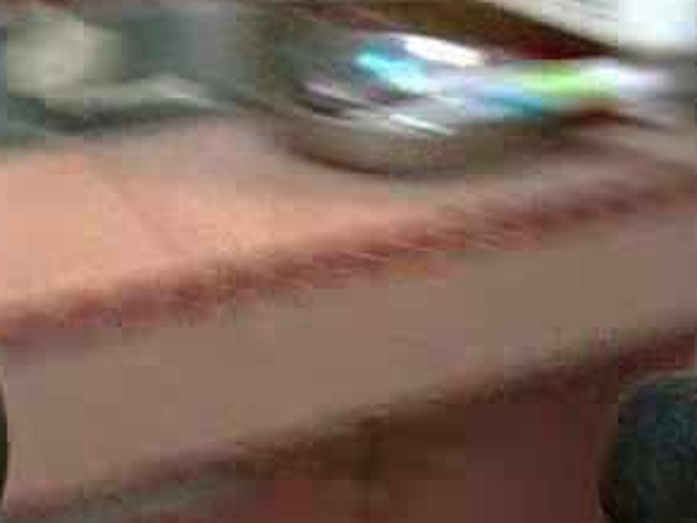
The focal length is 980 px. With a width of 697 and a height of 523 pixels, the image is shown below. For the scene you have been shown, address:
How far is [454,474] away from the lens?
475mm

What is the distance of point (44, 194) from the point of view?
1.273 feet

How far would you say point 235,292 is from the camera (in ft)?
1.100

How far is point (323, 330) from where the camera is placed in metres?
0.358

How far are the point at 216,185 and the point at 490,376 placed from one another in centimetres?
13.9

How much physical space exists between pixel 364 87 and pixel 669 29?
13.1 centimetres

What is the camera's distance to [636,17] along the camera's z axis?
43.7cm

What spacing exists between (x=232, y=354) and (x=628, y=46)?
22.7 cm

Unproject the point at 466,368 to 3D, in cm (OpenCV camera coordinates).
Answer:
(4.8, 4.4, 40.1)

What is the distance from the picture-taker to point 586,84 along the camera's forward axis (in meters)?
0.409

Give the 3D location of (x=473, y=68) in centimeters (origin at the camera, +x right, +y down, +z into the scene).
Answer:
(5.4, -8.5, 45.1)

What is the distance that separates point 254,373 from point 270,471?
3.24 inches

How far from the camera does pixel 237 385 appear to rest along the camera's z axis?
1.144ft

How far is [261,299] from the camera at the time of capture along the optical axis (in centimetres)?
33.9

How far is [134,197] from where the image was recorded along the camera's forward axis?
1.273 ft

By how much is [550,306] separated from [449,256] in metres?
0.062

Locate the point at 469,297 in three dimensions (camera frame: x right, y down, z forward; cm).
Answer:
(4.6, 1.5, 38.6)

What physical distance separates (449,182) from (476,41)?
0.315 ft
